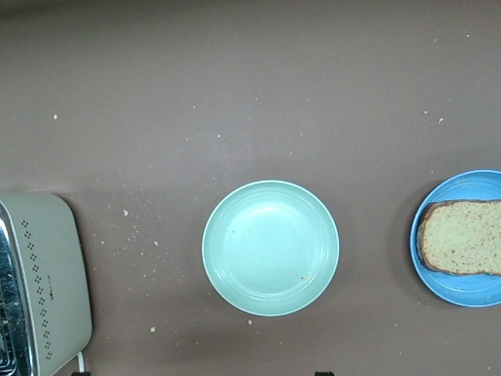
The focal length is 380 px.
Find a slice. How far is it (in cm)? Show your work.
Pixel: (465, 237)
Edges: (467, 274), (470, 200)
Apparent size = sqrt((470 - 467)^2 + (274 - 200)^2) = 74 px
Physical size: about 10.6 cm
Depth = focal length * physical size / apparent size = 380 * 10.6 / 74 = 54.4 cm
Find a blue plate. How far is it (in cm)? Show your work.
Pixel: (472, 290)
Edges: (472, 171), (472, 306)
Apparent size = 306 - 171 = 135 px
Physical size: about 19.7 cm
Depth = focal length * physical size / apparent size = 380 * 19.7 / 135 = 55.5 cm
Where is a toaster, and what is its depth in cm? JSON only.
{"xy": [4, 248], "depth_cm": 39.8}
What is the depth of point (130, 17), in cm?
55.0
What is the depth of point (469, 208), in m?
0.530
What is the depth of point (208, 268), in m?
0.556
